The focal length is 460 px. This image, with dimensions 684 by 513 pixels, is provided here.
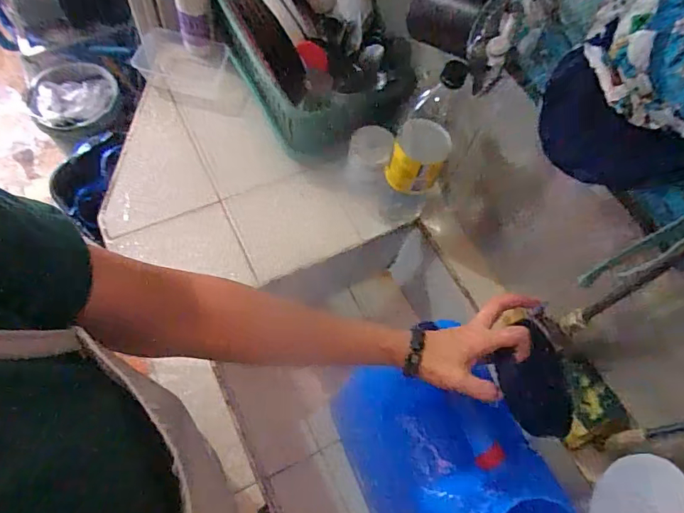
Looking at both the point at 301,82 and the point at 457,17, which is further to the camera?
the point at 301,82

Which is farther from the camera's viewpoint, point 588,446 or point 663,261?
point 588,446

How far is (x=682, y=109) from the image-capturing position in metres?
0.406

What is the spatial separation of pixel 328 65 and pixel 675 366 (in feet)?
2.054

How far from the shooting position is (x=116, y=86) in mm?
1496

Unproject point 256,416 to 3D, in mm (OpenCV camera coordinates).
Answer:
(-163, 299, 860)

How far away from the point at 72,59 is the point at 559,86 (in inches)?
64.44

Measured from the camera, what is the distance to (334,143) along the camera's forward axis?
0.772 metres

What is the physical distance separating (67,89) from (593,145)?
1564 mm

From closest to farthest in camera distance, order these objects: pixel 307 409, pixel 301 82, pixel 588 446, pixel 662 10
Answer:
pixel 662 10
pixel 588 446
pixel 301 82
pixel 307 409

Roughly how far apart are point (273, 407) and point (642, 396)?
57.8 cm

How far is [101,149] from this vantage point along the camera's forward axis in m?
1.140

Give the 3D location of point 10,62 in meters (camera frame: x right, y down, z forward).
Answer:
(-1.383, -0.806, 1.854)

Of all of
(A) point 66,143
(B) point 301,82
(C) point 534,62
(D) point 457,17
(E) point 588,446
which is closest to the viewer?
(C) point 534,62

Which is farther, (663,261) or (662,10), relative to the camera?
(663,261)

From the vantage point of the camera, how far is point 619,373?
2.126 feet

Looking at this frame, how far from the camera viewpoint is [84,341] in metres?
0.260

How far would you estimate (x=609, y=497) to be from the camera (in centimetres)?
39.0

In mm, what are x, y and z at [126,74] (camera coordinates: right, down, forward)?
(-743, -622, 1551)

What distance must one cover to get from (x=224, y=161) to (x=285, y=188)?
0.427 ft

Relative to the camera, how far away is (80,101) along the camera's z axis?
58.45 inches

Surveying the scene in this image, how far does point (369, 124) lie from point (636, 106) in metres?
0.408

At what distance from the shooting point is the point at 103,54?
152.5 cm
